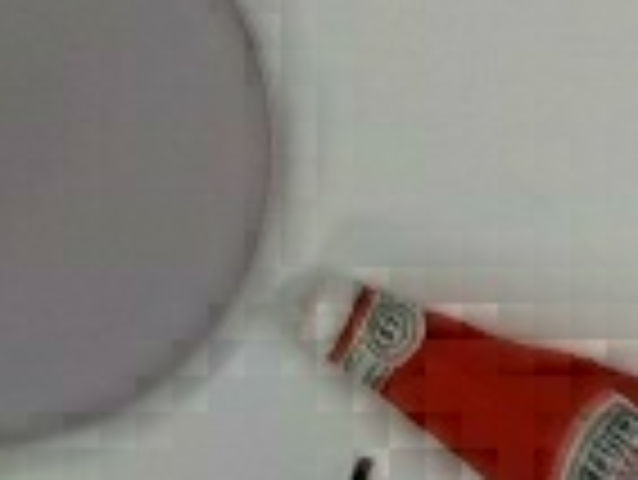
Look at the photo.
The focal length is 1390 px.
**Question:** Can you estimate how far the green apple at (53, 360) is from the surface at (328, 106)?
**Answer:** Not found

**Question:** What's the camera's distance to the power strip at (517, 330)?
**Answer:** Not visible

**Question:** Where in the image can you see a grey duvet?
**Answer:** Not visible

**Question:** From the camera, how far is the surface at (309, 414)?
**Answer:** 56.4 cm

